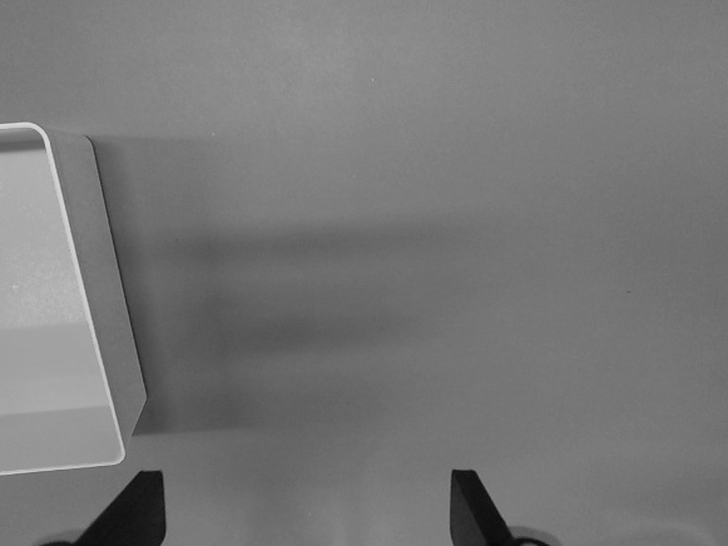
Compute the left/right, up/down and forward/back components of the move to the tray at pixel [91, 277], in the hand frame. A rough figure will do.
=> 9 in to the left, 2 in up, 11 in forward
